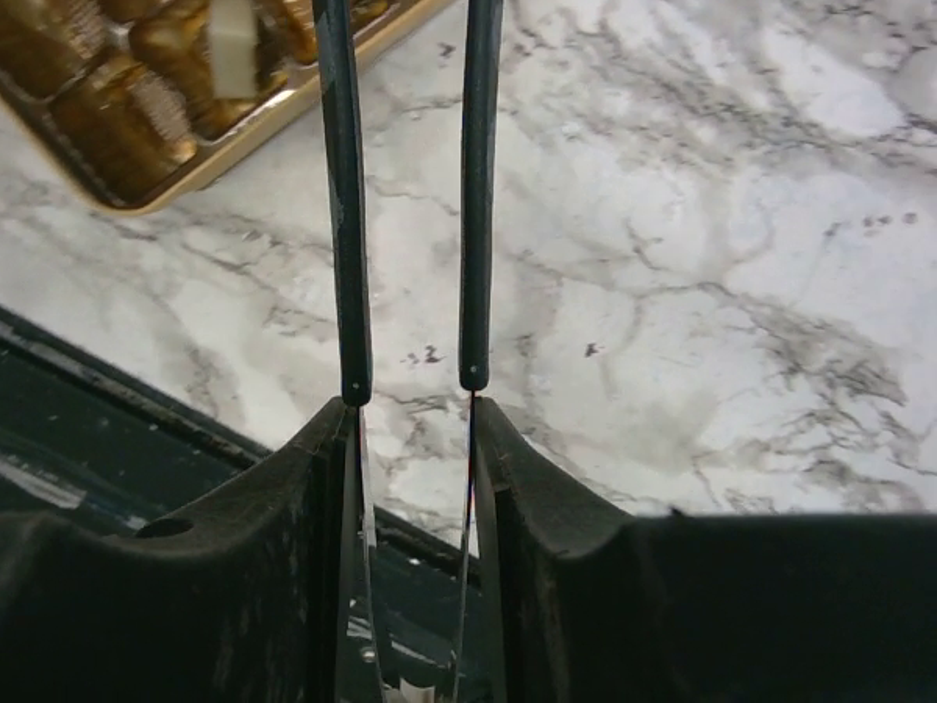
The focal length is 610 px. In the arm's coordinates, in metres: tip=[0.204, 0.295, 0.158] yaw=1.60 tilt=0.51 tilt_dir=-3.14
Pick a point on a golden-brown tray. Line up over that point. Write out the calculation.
Golden-brown tray: pixel (133, 144)
Spot straight below the gripper: (426, 265)
Offset right in the image ~ -0.114 m
Offset up in the image ~ 0.058 m
Image right, in the arm's axes = (cos(yaw), sin(yaw)) = (cos(1.60), sin(1.60)) = (-0.029, 1.000)
Image up, in the arm's axes = (-sin(yaw), cos(yaw)) = (-1.000, -0.029)
Move = offset right * image right + offset up * image up = -0.114 * (-0.029, 1.000) + 0.058 * (-1.000, -0.029) = (-0.055, -0.116) m
New position = tip + move = (0.204, 0.295) + (-0.055, -0.116) = (0.149, 0.179) m
Distance to move = sqrt((-0.055)**2 + (-0.116)**2) = 0.128 m
Lined up before moving (within 0.02 m)? 0.128 >= 0.02, so no
